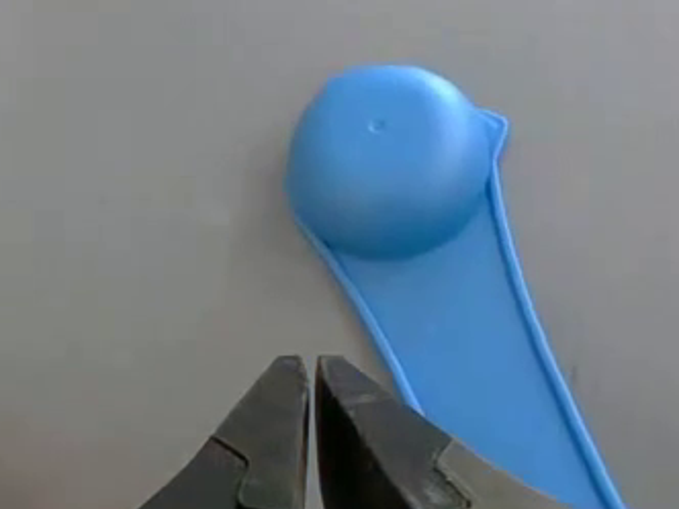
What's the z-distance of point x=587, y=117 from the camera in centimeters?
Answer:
From where the picture was taken, point x=587, y=117 is about 18.9 centimeters away.
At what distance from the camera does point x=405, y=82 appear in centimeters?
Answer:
Judging by eye, point x=405, y=82 is 17.3 centimeters from the camera.
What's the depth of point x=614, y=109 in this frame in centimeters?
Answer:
Point x=614, y=109 lies at roughly 18.9 centimeters from the camera.
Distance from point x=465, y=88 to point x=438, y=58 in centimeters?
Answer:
Measured point to point, point x=438, y=58 and point x=465, y=88 are 1.5 centimeters apart.
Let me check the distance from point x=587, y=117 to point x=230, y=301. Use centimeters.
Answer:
In the real scene, point x=587, y=117 and point x=230, y=301 are separated by 10.7 centimeters, point to point.
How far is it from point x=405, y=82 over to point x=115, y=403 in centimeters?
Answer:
The segment joining point x=405, y=82 and point x=115, y=403 has a length of 11.2 centimeters.
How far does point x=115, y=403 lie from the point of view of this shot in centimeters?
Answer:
From where the picture was taken, point x=115, y=403 is about 17.1 centimeters away.
